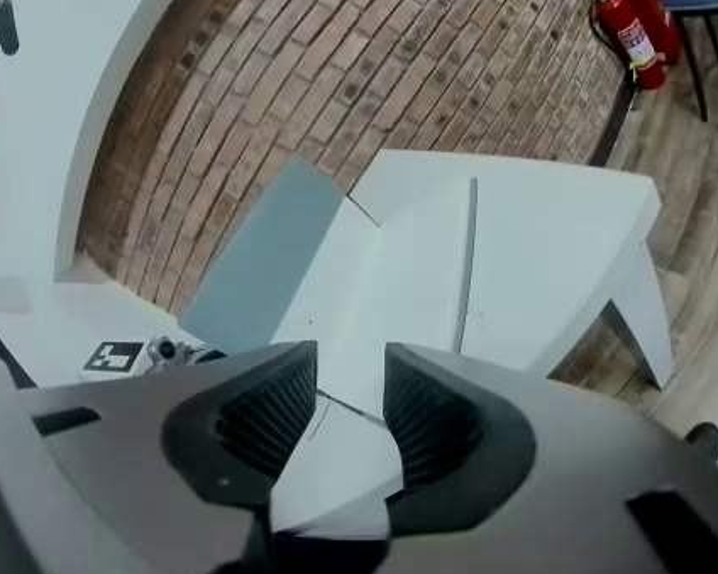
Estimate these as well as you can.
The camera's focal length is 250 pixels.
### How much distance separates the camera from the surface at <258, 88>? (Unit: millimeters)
471 millimeters

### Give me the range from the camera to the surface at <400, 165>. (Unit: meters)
0.397 meters

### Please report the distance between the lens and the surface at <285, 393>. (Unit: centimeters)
9.0 centimeters

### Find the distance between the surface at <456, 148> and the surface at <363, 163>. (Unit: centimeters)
26.6 centimeters

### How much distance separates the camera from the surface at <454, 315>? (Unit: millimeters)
172 millimeters

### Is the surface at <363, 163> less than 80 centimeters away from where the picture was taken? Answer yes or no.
yes

